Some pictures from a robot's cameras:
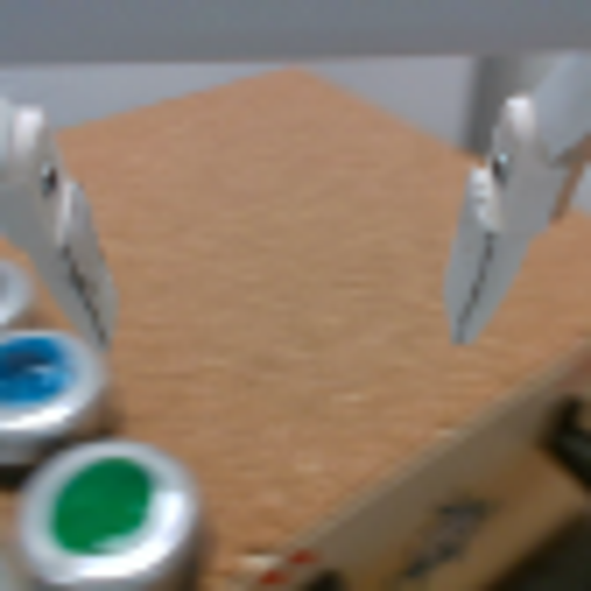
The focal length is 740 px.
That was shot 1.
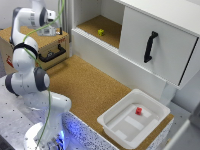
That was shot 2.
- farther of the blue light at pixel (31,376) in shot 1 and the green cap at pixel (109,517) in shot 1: blue light
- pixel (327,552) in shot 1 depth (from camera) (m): 0.33
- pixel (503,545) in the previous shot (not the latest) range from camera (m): 0.42
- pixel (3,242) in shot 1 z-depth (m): 0.47
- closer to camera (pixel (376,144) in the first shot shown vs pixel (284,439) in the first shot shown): pixel (284,439) in the first shot shown
